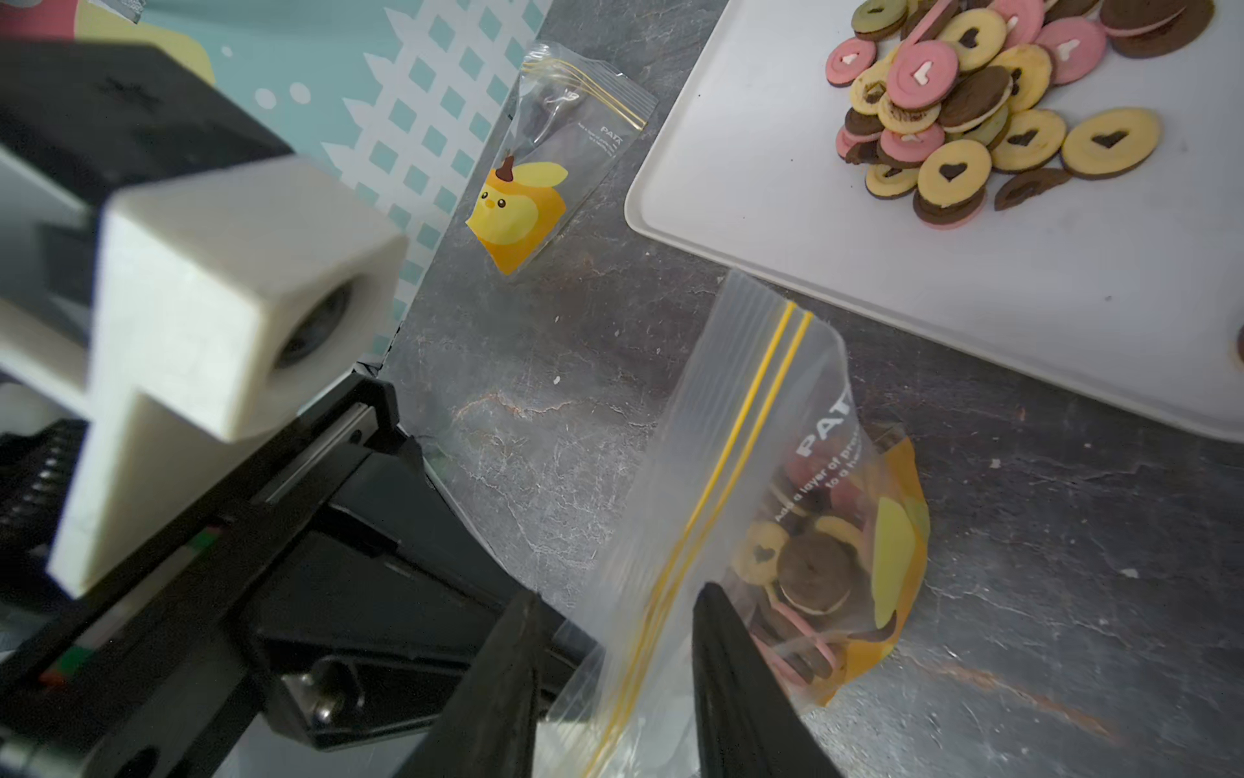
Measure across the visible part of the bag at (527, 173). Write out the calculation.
Physical span ~ 22.0 cm
Edges: (480, 241), (605, 63)
Span in pixels = sqrt((605 - 480)**2 + (241 - 63)**2) = 218 px
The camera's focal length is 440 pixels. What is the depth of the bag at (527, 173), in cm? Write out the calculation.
Distance = focal length * physical span / span in pixels = 440 * 22.0 / 218 = 44.4 cm
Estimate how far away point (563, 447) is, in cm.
37.2
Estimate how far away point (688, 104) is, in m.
0.389
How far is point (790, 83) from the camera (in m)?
0.329
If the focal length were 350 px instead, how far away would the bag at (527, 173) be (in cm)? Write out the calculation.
Distance = focal length * physical span / span in pixels = 350 * 22.0 / 218 = 35.3 cm
